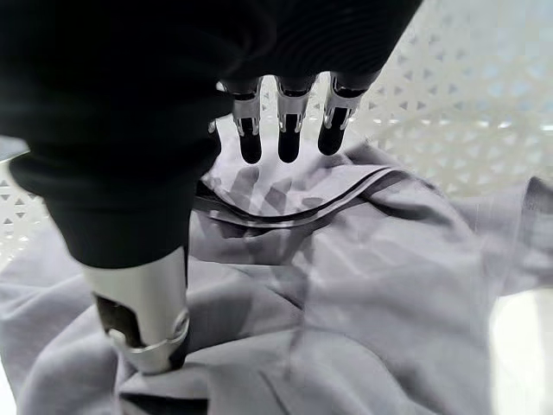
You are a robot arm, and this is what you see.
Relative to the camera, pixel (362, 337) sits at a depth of 146mm.
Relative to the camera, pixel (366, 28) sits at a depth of 73mm.
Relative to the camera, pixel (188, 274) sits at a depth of 157mm.
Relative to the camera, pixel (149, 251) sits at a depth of 66mm.
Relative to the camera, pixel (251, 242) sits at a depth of 181mm.
